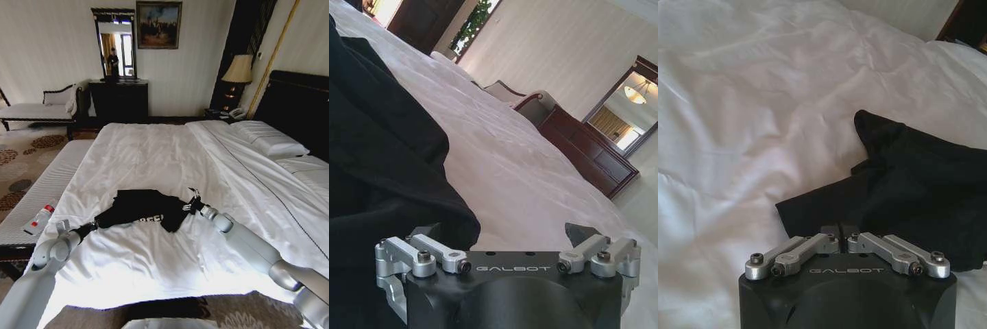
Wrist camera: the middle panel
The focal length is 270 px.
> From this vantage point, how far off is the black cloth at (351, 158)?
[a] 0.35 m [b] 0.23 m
b
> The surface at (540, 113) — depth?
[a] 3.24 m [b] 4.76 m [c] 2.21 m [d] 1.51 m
a
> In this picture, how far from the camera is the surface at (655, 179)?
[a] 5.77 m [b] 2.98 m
b
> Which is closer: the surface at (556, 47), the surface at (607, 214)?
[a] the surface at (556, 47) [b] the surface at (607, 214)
b
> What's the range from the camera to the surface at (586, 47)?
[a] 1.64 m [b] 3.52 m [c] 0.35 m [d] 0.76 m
b
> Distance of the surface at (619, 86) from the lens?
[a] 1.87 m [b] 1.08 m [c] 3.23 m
c
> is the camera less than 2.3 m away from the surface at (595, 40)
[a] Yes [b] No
b
